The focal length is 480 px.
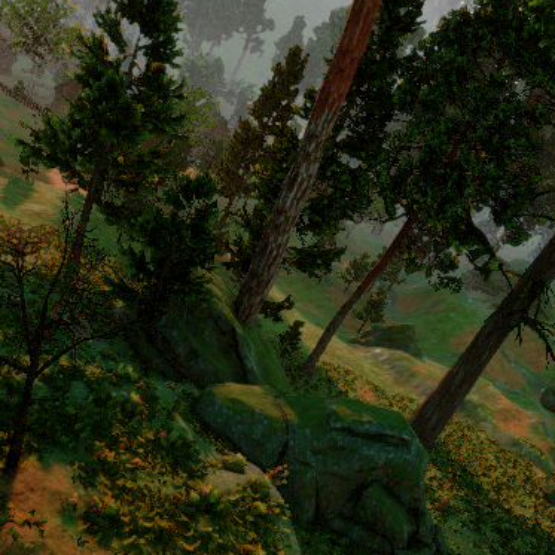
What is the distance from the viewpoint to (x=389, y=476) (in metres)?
15.7

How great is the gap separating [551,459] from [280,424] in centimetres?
2859

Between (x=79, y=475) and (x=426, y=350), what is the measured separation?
2021 inches

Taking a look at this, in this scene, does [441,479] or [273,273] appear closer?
[273,273]

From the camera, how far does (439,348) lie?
56.4 meters

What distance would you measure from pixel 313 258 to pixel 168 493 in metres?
22.4

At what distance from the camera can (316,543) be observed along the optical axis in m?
13.7

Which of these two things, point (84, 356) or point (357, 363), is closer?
point (84, 356)

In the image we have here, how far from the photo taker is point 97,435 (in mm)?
10654

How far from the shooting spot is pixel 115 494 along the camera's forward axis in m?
9.24

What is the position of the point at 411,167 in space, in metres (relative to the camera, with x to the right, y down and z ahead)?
(7.51, -6.12, 28.63)

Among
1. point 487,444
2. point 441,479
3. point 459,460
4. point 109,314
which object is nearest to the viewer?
point 109,314

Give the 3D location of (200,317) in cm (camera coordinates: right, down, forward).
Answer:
(-371, 198, 2218)

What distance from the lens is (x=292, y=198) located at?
23.0 metres

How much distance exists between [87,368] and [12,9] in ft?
215

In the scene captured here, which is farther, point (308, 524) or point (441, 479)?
point (441, 479)

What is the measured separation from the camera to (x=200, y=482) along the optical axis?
10.9 metres

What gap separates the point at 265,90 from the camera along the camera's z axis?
5526cm

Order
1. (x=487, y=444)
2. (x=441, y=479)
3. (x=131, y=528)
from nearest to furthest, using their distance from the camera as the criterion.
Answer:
(x=131, y=528), (x=441, y=479), (x=487, y=444)

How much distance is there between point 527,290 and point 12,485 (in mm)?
26000

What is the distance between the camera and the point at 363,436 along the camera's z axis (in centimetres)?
1593

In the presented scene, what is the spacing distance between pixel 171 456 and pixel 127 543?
3325mm

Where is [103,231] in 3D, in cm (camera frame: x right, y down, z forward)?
(-1637, -416, 4381)
